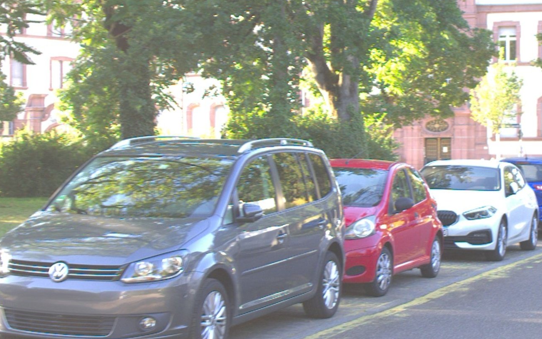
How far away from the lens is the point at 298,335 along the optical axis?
480 inches

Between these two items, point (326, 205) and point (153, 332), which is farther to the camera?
point (326, 205)

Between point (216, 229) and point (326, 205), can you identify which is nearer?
point (216, 229)

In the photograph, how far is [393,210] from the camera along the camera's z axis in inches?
617

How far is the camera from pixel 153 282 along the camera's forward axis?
1032 cm

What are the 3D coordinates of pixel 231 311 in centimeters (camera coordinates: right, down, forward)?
(-30, 108, 1093)

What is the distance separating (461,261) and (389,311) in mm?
6624

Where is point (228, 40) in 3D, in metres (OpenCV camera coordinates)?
(-0.85, -2.55, 28.50)

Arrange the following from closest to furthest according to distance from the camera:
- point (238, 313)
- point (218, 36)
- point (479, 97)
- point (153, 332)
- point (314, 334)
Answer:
1. point (153, 332)
2. point (238, 313)
3. point (314, 334)
4. point (218, 36)
5. point (479, 97)

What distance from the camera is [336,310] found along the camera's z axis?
13.1 meters

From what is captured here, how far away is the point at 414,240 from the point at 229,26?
1294 centimetres

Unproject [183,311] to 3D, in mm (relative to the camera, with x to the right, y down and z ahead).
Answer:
(-628, 1011, 10259)

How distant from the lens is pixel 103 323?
33.5 feet

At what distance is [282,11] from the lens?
2856 centimetres

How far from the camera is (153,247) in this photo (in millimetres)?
10411

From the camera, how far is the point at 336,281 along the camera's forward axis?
13165 mm

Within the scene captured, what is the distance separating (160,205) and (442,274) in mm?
5833

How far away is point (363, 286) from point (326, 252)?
2700 mm

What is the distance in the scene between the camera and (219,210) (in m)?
13.1

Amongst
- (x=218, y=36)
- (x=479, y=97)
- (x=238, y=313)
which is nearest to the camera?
(x=238, y=313)

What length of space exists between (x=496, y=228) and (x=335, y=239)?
7711 mm

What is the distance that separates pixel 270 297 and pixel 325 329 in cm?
100

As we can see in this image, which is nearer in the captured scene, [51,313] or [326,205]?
[51,313]
